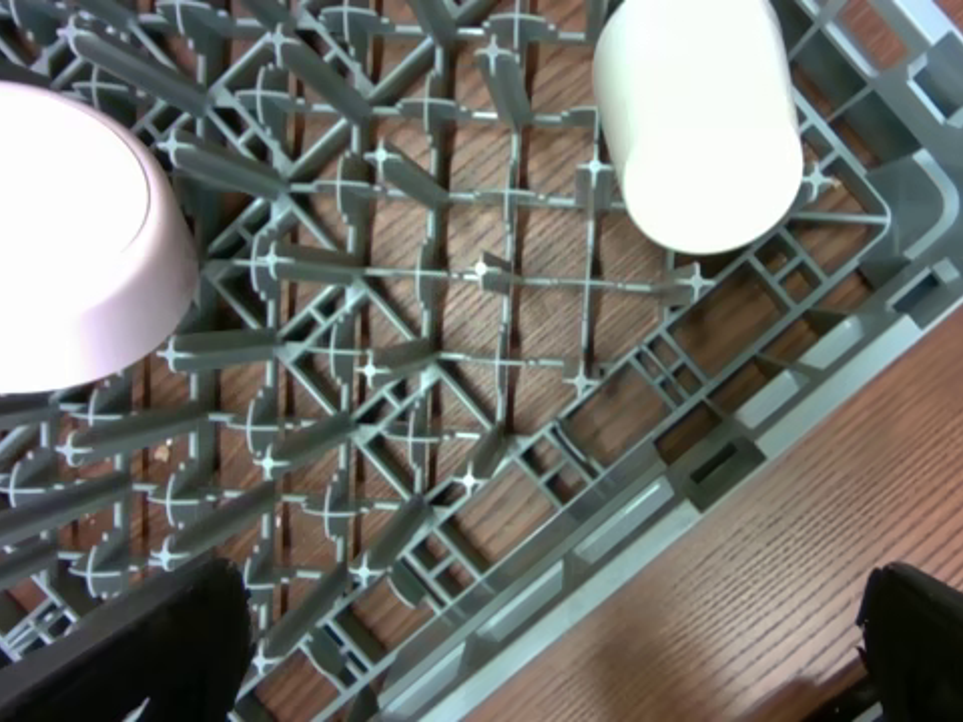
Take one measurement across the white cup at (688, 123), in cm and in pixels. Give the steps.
True size ≈ 6.0 cm
Edges: (606, 137), (792, 107)
Size in the image = √((792 - 606)² + (137 - 107)²) = 188 px
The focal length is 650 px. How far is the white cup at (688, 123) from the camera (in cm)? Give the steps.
Distance from the camera = focal length × true size / size in the image = 650 × 6.0 / 188 = 20.7 cm
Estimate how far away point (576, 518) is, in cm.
29.2
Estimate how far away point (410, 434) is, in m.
0.308
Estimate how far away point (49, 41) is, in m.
0.304
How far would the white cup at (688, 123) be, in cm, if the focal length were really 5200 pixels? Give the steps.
Distance from the camera = focal length × true size / size in the image = 5200 × 6.0 / 188 = 166.0 cm
